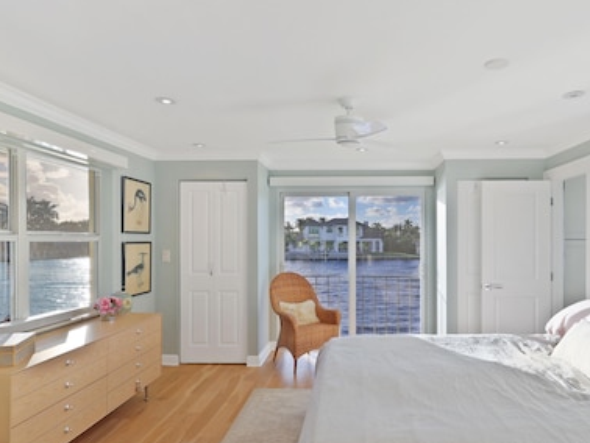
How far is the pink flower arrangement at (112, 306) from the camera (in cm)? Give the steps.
Opposite edges: (94, 309), (125, 304)
Actual span ≈ 25.6 cm
Span in the image = √((125 − 94)² + (309 − 304)²) = 31 px
Focal length ≈ 450 px
Distance from the camera = focal length × actual span / span in the image = 450 × 25.6 / 31 = 371.6 cm
